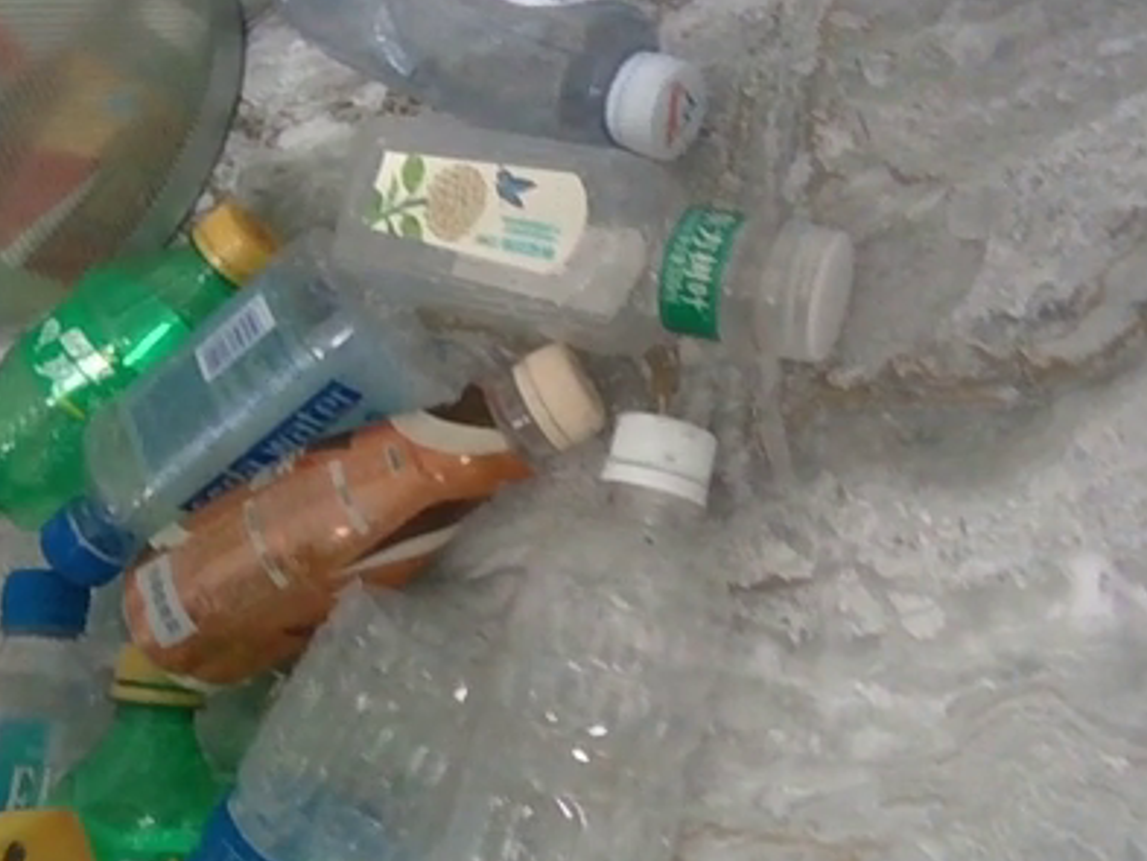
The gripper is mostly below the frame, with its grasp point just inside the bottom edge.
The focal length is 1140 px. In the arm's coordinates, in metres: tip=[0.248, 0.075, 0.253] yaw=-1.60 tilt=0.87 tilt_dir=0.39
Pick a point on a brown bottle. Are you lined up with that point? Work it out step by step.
Brown bottle: at (363, 506)
Spot straight below the gripper: (1046, 827)
Error right in the picture ~ -0.184 m
Error up in the picture ~ 0.097 m
Picture right, in the arm's axes = (cos(yaw), sin(yaw)) = (cos(-1.60), sin(-1.60)) = (-0.029, -1.000)
Picture up, in the arm's axes = (-sin(yaw), cos(yaw)) = (1.000, -0.029)
Move = error right * picture right + error up * picture up = -0.184 * (-0.029, -1.000) + 0.097 * (1.000, -0.029) = (0.102, 0.181) m
Target = tip + move = (0.248, 0.075) + (0.102, 0.181) = (0.350, 0.256) m
Distance to move = sqrt(0.102**2 + 0.181**2) = 0.208 m
Lined up (within 0.02 m)? 0.208 >= 0.02, so no
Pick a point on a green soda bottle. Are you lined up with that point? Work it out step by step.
Green soda bottle: at (7, 433)
Spot straight below the gripper: (1046, 827)
Error right in the picture ~ -0.349 m
Error up in the picture ~ 0.144 m
Picture right, in the arm's axes = (cos(yaw), sin(yaw)) = (cos(-1.60), sin(-1.60)) = (-0.029, -1.000)
Picture up, in the arm's axes = (-sin(yaw), cos(yaw)) = (1.000, -0.029)
Move = error right * picture right + error up * picture up = -0.349 * (-0.029, -1.000) + 0.144 * (1.000, -0.029) = (0.154, 0.345) m
Target = tip + move = (0.248, 0.075) + (0.154, 0.345) = (0.402, 0.420) m
Distance to move = sqrt(0.154**2 + 0.345**2) = 0.378 m
Lined up (within 0.02 m)? 0.378 >= 0.02, so no
